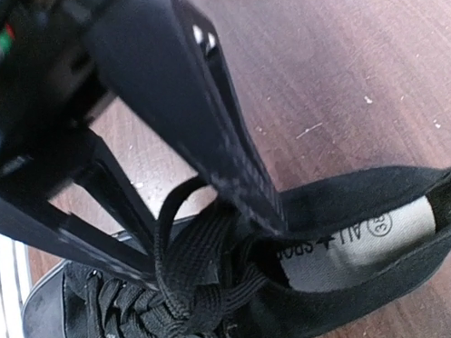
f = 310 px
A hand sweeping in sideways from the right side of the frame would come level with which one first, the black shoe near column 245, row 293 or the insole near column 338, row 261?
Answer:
the insole
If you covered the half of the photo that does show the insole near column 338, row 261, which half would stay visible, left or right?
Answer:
left
